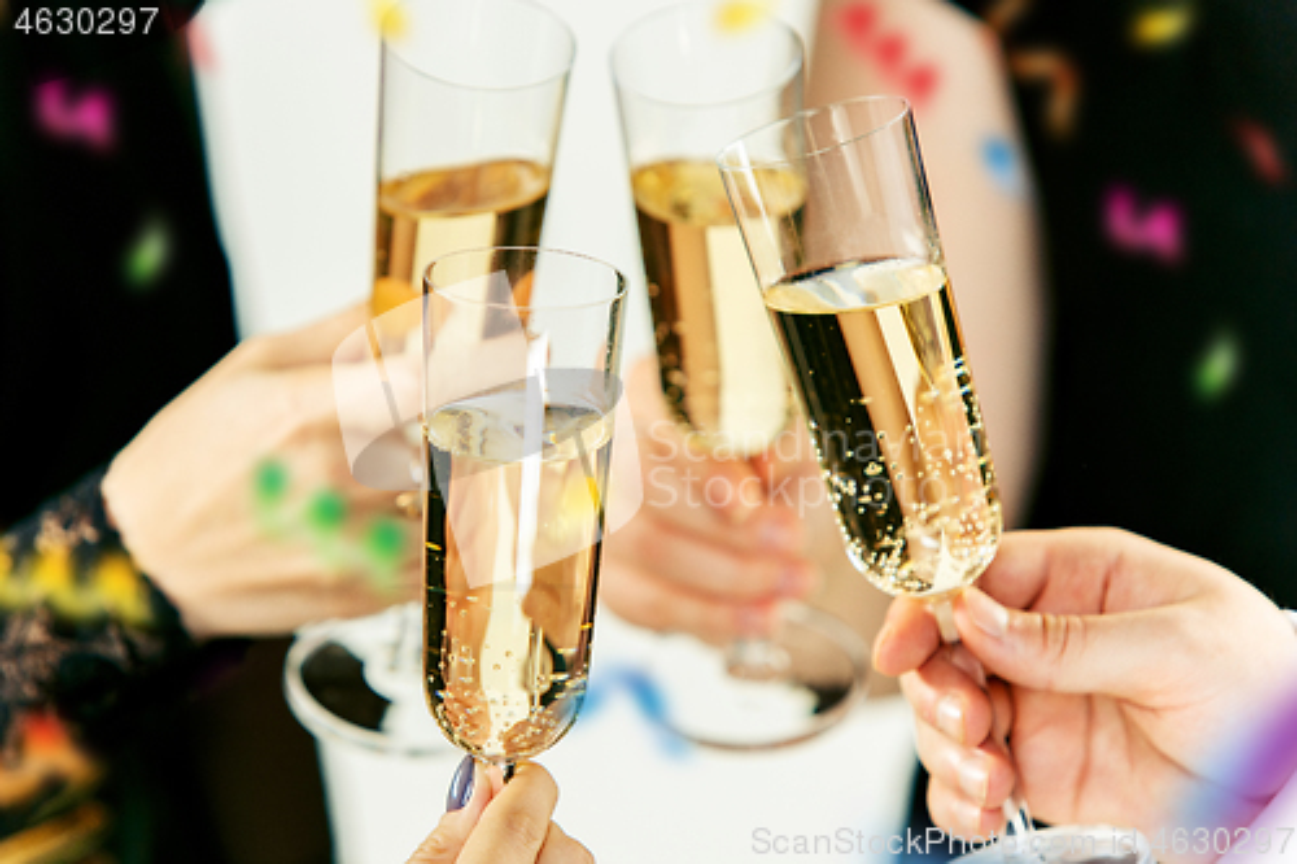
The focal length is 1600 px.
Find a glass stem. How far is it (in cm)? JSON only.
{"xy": [1015, 803], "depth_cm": 35.0}
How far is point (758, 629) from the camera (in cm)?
44.9
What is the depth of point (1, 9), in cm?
47.6
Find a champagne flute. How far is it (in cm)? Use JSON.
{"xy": [878, 356], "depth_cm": 30.8}
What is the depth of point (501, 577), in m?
0.286
